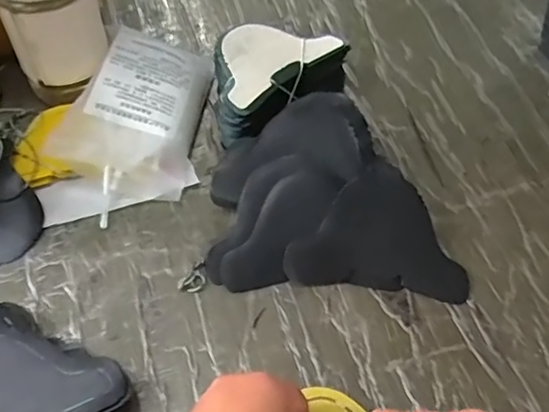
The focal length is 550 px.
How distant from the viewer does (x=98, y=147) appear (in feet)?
1.458

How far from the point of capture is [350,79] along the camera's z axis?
0.549 m

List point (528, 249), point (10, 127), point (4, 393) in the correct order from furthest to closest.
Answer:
point (10, 127) > point (528, 249) > point (4, 393)

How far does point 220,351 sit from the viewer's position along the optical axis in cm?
38.6

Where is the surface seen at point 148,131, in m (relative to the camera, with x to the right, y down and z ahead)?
(-0.106, -0.063, 0.460)

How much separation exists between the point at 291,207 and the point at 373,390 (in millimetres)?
144

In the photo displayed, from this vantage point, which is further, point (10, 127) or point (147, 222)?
point (10, 127)

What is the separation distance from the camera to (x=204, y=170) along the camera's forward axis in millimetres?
481

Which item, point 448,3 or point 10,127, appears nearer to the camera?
point 10,127

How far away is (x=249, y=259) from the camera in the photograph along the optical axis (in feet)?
1.370

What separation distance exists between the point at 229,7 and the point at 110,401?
444mm

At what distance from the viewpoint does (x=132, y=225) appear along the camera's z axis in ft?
1.461

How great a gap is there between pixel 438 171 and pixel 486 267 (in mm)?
98

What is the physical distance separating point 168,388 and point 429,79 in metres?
0.384

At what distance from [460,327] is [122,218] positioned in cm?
27.4

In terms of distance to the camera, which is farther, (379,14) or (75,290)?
(379,14)

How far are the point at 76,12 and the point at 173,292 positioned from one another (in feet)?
0.823

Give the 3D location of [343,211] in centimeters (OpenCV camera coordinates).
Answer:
(5.3, 0.4, 42.4)

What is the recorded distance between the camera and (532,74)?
55.9 centimetres

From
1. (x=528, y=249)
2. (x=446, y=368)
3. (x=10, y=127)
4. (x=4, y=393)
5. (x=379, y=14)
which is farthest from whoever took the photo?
(x=379, y=14)

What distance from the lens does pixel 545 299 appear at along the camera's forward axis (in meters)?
0.418

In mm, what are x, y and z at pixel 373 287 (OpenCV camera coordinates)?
(74, 62, 418)

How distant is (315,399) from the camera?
364mm
